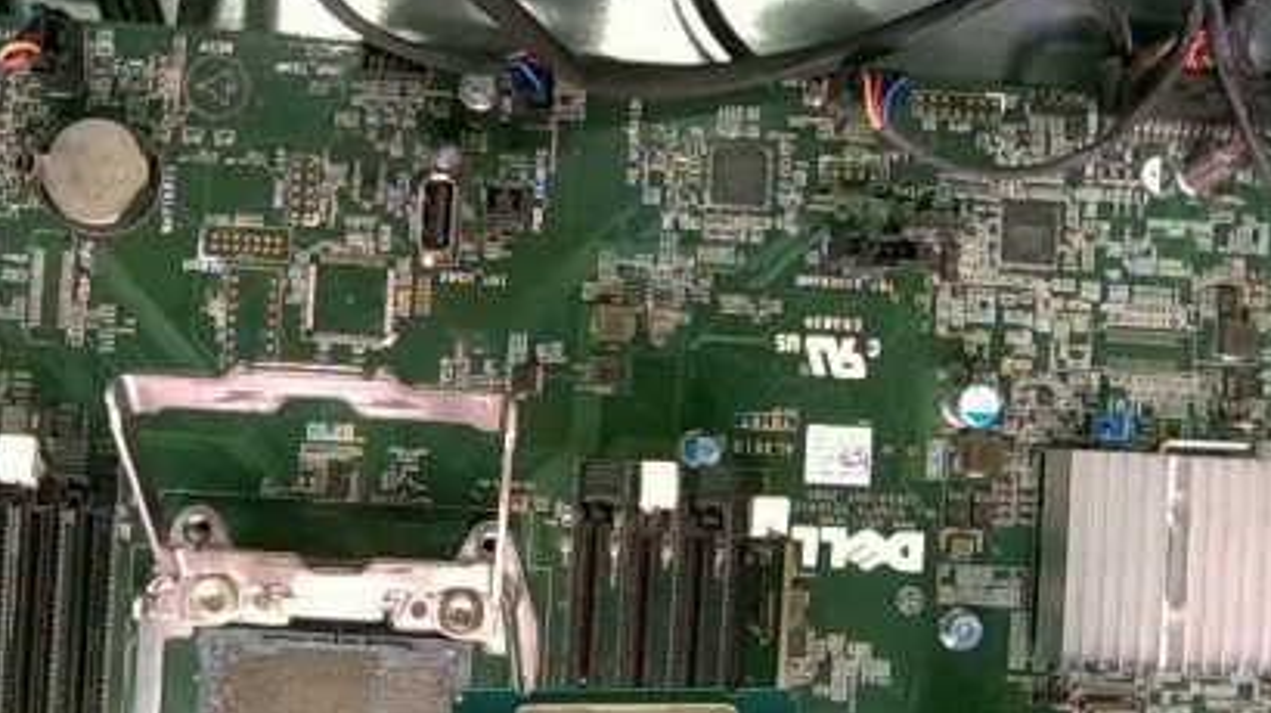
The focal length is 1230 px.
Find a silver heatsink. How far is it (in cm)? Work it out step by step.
Pixel: (1167, 547)
Opposite edges: (1160, 670), (1169, 453)
Span in the image = sqrt((1169 - 1160)**2 + (670 - 453)**2) = 217 px
Physical span ~ 4.1 cm
Distance from the camera = focal length * physical span / span in the image = 1230 * 4.1 / 217 = 23.2 cm
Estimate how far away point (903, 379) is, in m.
0.240
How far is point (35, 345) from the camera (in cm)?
23.4
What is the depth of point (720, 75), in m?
0.231
